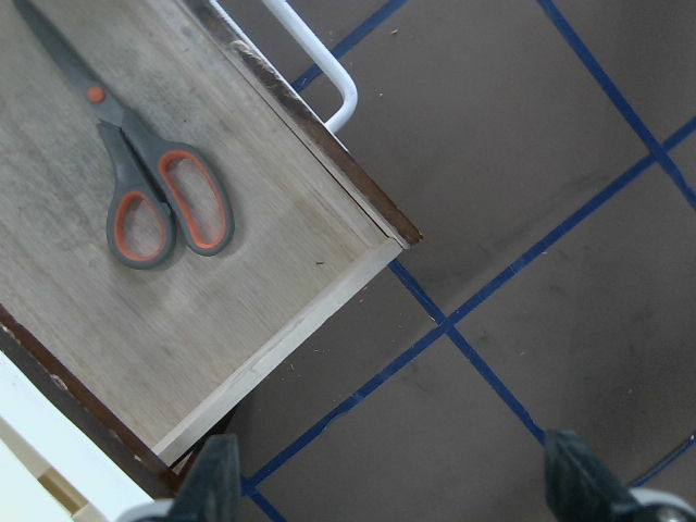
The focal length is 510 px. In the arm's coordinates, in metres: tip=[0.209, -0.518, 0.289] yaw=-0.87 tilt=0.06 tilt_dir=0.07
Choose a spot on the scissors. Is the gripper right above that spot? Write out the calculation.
Scissors: pixel (146, 160)
Where the gripper would land: (355, 309)
Gap right in the picture ≈ -0.129 m
Gap up in the picture ≈ 0.114 m
Picture right, in the arm's axes = (cos(yaw), sin(yaw)) = (cos(-0.87), sin(-0.87)) = (0.645, -0.764)
Picture up, in the arm's axes = (-sin(yaw), cos(yaw)) = (0.764, 0.645)
Move = gap right * picture right + gap up * picture up = -0.129 * (0.645, -0.764) + 0.114 * (0.764, 0.645) = (0.004, 0.172) m
New position = tip + move = (0.209, -0.518) + (0.004, 0.172) = (0.213, -0.346) m
Length of the move = sqrt(0.004^2 + 0.172^2) = 0.172 m
Lined up (within 0.02 m)? 0.172 >= 0.02, so no
